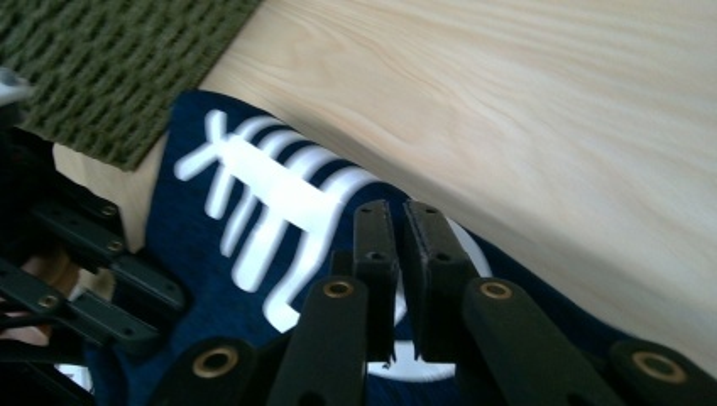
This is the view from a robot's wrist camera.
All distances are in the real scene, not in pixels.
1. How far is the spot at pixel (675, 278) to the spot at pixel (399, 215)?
About 7.9 centimeters.
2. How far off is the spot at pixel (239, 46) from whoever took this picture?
Depth: 29.1 centimeters.
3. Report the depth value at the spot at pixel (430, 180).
Estimated at 15.5 centimeters.
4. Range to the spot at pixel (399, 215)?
The depth is 11.3 centimeters.
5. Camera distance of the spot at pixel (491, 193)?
The depth is 13.9 centimeters.
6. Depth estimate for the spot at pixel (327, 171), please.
Roughly 14.1 centimeters from the viewpoint.
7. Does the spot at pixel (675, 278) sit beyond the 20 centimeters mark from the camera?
no
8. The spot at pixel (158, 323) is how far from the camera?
The camera is 17.5 centimeters from the spot at pixel (158, 323).
